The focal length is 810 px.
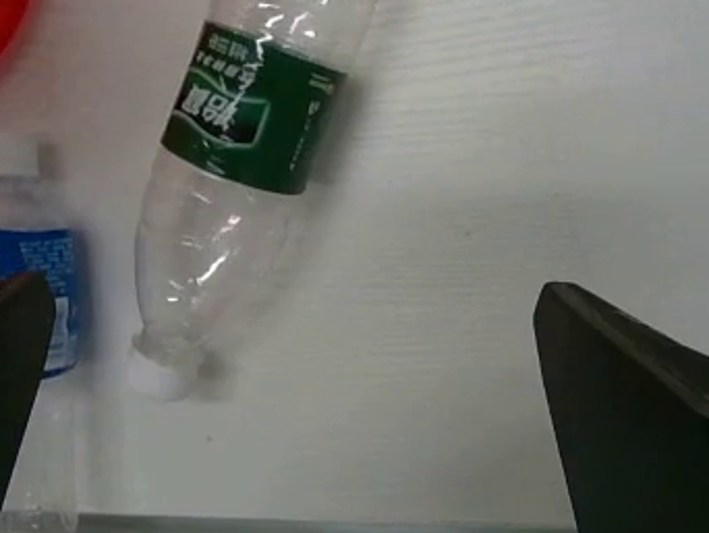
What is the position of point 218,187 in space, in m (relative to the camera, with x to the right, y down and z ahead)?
(-0.055, -0.032, 0.329)

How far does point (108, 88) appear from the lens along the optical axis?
0.389 m

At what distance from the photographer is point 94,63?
0.389 metres

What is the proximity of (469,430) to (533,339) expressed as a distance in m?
0.052

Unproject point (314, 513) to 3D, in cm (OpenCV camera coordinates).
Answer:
(-2.0, 11.9, 40.3)

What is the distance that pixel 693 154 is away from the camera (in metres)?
0.339

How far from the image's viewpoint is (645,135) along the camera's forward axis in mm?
342

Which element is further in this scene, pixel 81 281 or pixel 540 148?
pixel 81 281

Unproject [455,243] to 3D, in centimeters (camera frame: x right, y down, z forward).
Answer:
(4.5, -1.1, 36.6)

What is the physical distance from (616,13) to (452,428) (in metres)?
0.196

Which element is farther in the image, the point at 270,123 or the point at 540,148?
the point at 540,148

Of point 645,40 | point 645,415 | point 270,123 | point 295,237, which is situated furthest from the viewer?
point 295,237

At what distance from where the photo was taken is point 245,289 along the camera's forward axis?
0.379 metres

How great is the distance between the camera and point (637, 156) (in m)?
0.344

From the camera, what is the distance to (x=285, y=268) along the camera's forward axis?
1.264 ft

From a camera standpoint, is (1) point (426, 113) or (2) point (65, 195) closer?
(1) point (426, 113)

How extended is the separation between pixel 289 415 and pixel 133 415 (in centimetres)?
8.3

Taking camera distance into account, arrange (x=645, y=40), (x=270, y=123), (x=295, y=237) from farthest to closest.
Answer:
(x=295, y=237)
(x=645, y=40)
(x=270, y=123)

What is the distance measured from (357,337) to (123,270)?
122 millimetres

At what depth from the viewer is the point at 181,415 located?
41.0 centimetres

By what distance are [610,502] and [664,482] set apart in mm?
20

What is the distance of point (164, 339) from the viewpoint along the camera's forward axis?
1.248ft

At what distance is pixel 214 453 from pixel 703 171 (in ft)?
0.859
